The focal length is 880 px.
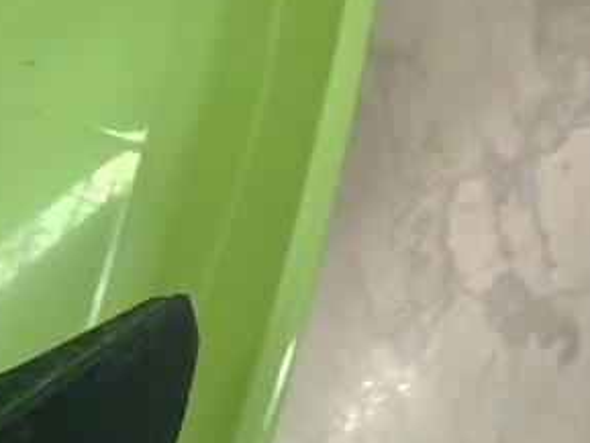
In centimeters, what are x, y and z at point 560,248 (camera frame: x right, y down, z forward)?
(10.7, 1.1, 34.5)

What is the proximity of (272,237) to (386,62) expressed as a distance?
0.131m

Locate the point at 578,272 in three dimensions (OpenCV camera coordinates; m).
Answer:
(0.115, 0.021, 0.346)

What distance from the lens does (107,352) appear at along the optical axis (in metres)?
0.123

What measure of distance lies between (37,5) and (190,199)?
7.5cm

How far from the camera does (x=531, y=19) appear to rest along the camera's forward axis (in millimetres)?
364

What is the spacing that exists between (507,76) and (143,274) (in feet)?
0.552

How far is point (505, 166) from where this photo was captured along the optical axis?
0.342 m

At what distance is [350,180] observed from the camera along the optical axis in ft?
1.032

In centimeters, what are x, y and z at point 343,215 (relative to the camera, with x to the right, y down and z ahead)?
(1.8, -0.2, 31.1)

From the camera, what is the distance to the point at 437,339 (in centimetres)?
31.5

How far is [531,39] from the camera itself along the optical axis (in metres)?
0.361

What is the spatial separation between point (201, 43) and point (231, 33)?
0.011 m

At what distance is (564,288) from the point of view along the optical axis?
0.341m

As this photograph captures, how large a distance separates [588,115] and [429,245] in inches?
4.12

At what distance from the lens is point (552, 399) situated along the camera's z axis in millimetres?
328

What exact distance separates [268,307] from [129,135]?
0.097 meters

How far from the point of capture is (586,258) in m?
0.349
